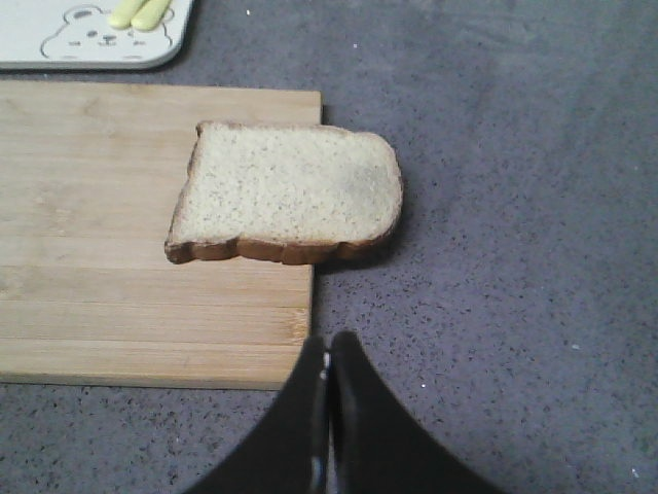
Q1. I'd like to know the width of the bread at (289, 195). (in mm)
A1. Around 136 mm.

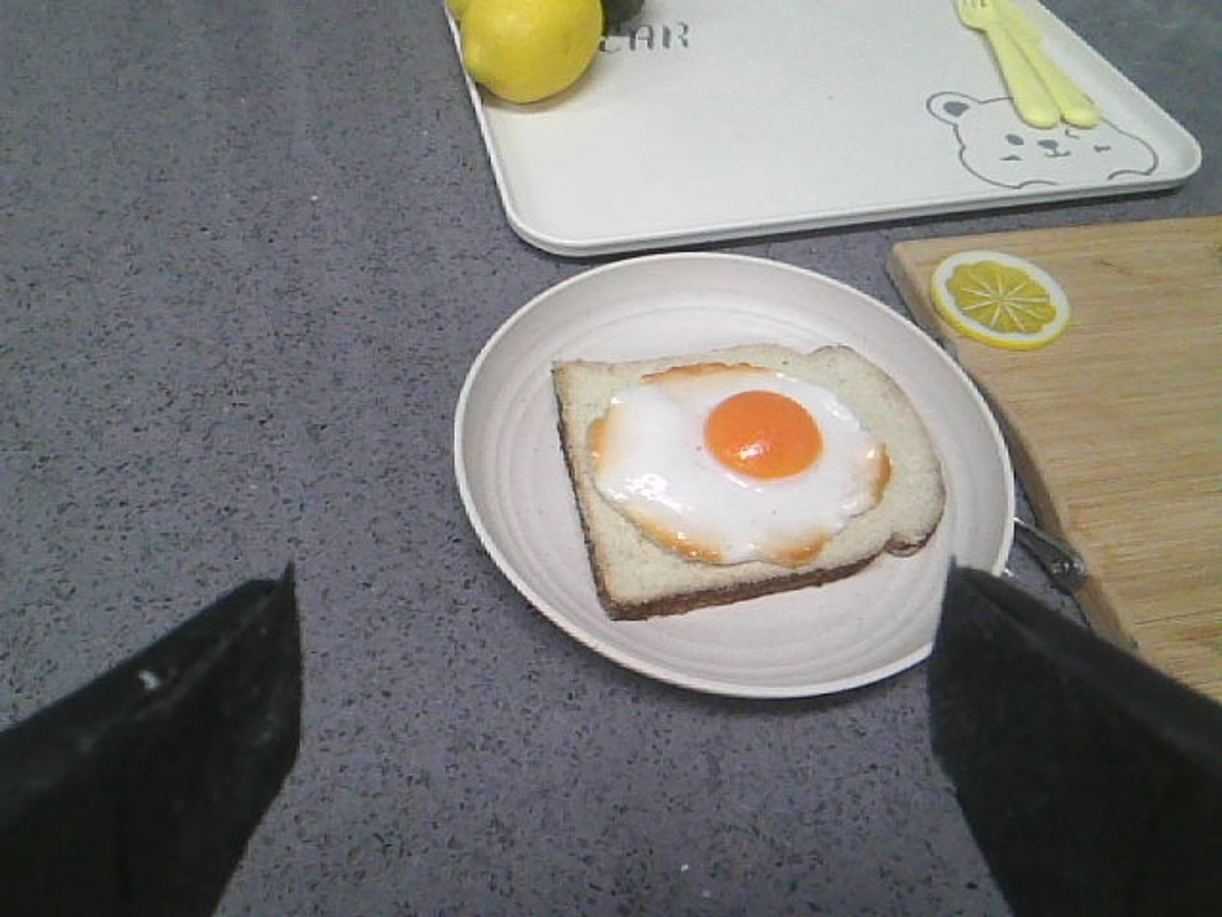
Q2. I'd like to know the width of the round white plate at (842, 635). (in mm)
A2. Around 194 mm.

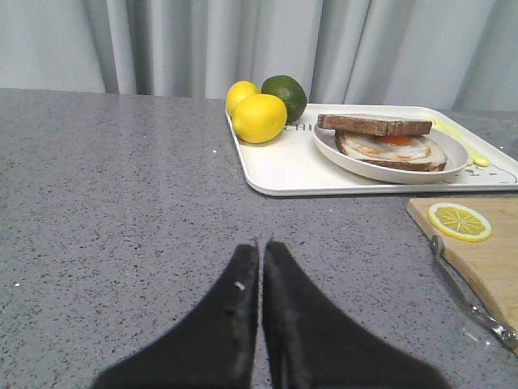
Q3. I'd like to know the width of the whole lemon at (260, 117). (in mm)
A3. Around 74 mm.

